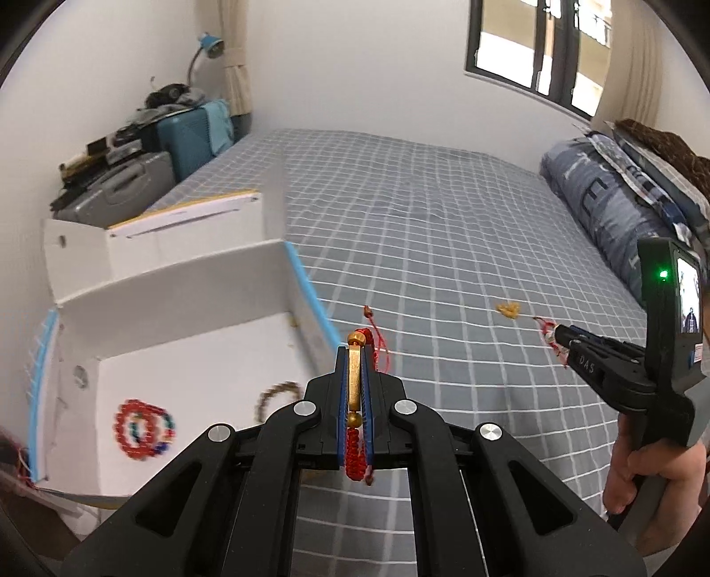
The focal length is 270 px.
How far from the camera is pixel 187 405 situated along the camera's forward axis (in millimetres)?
256

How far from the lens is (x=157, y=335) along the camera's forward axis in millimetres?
297

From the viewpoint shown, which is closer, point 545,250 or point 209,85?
point 545,250

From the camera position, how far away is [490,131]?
94.0 centimetres

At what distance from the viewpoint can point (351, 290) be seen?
422mm

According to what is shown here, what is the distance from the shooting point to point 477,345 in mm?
356

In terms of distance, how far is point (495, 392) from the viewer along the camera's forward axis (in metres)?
0.299

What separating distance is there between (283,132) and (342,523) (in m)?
1.296

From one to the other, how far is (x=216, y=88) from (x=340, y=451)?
141.5 centimetres

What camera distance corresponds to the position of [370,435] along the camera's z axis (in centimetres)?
6.6

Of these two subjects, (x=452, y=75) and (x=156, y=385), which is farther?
(x=452, y=75)

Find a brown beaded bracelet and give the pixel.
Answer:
(271, 393)

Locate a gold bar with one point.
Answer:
(356, 381)

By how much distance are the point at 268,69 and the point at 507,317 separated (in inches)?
51.80

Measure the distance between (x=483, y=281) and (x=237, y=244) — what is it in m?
0.472

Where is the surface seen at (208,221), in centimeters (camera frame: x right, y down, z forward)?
(-27.3, -13.3, 45.6)

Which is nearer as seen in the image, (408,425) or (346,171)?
(408,425)

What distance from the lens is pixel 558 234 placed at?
69.3 centimetres

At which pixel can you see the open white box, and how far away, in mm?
[185,350], 309 mm

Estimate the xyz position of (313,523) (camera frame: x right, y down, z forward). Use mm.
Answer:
(-37, 215, 184)

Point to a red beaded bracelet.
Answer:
(141, 428)
